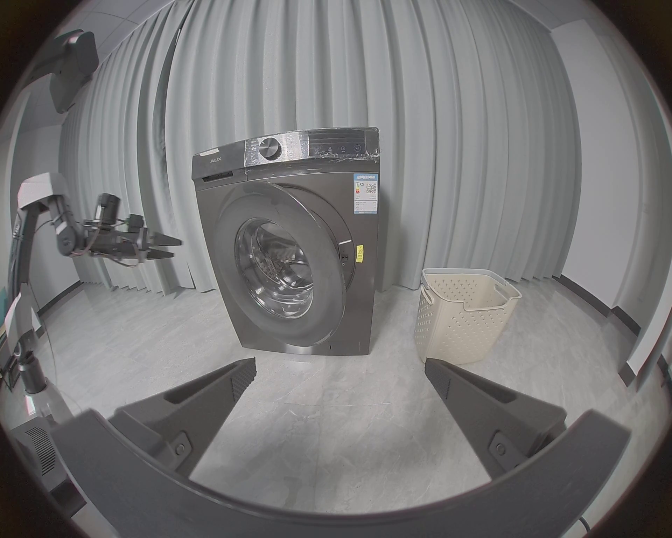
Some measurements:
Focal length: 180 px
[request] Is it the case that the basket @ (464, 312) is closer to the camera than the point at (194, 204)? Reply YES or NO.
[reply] YES
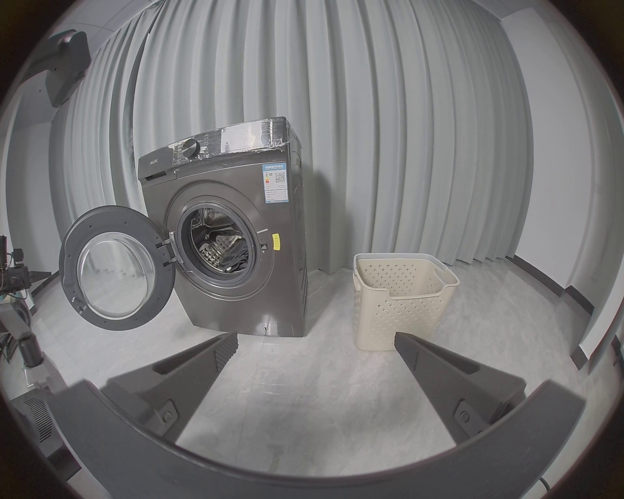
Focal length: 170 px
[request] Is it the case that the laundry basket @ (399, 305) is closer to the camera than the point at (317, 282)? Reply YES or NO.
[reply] YES
